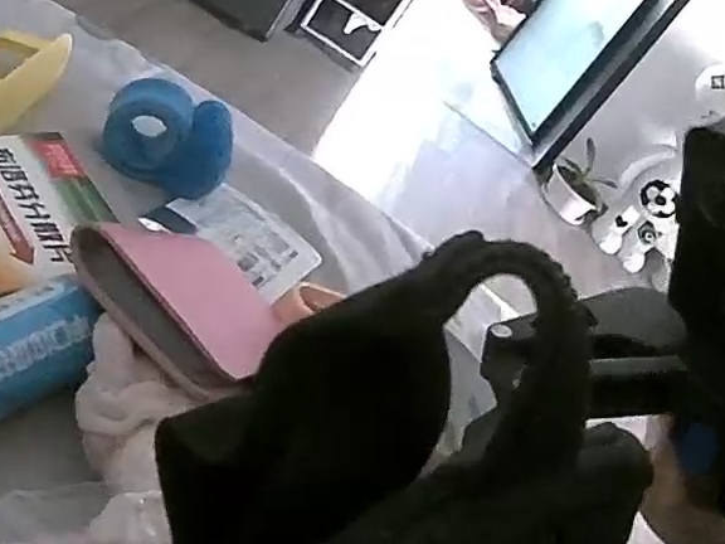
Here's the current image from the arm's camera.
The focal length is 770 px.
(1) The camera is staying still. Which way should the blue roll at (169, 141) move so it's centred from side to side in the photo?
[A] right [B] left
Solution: A
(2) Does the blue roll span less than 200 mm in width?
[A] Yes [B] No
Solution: A
